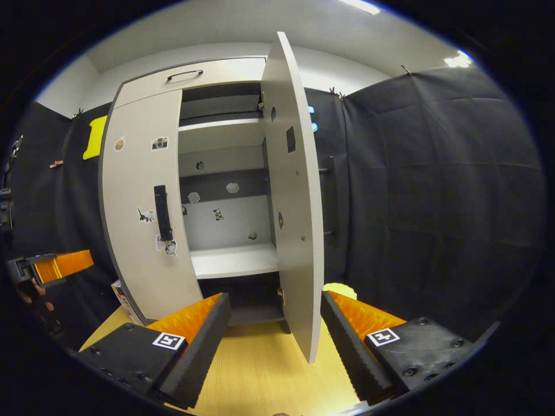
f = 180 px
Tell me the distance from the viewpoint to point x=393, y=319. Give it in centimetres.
Its depth is about 6.5 centimetres.

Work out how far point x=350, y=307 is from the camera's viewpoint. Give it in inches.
Roughly 3.7 inches.

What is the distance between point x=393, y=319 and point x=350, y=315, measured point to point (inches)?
Close to 1.3 inches.

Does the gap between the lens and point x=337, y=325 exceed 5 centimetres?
Yes.

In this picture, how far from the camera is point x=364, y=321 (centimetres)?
Approximately 7.2 centimetres.

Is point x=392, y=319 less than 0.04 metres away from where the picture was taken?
No.

